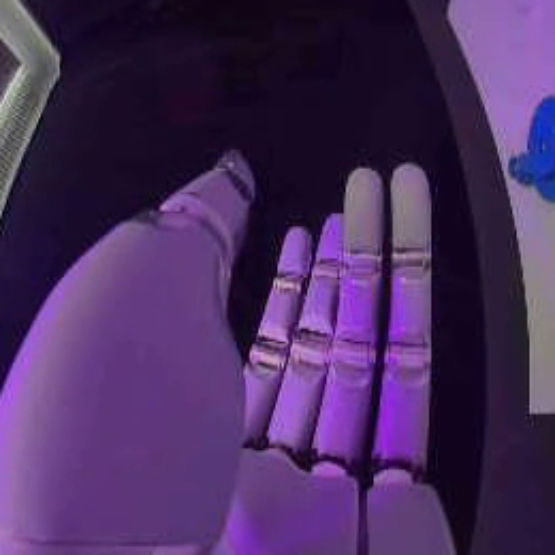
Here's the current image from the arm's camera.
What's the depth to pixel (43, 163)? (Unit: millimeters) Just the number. 880
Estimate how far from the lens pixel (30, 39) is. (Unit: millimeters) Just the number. 927
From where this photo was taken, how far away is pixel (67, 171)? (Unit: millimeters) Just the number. 836
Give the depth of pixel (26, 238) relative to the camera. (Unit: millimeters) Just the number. 778
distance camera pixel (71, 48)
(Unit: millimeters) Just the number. 1111
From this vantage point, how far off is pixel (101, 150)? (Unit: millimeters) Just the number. 831
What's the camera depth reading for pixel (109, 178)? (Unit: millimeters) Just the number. 787
